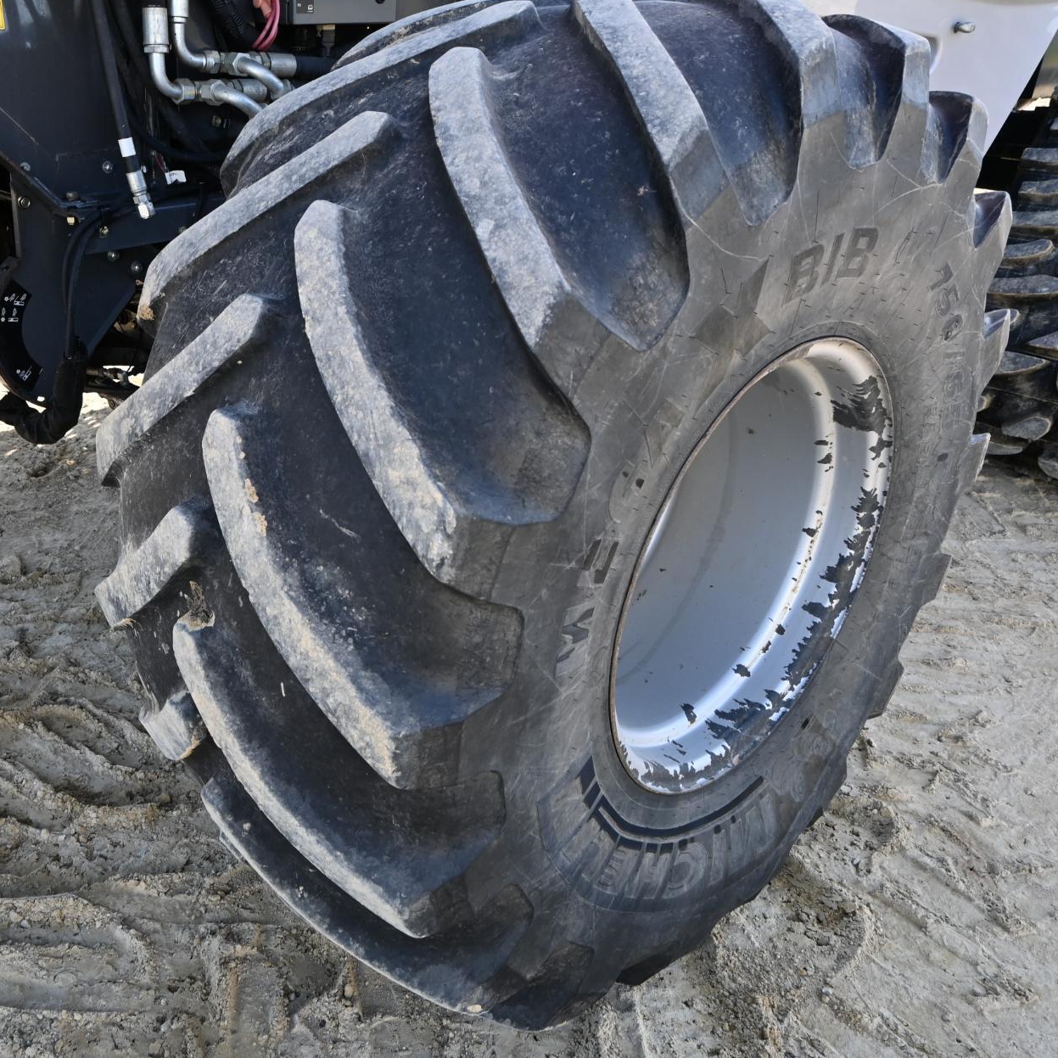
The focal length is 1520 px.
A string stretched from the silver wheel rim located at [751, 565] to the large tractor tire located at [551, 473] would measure 0.85 metres.
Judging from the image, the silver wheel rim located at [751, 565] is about 0.76 metres long.
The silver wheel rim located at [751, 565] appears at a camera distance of 2.43 metres.
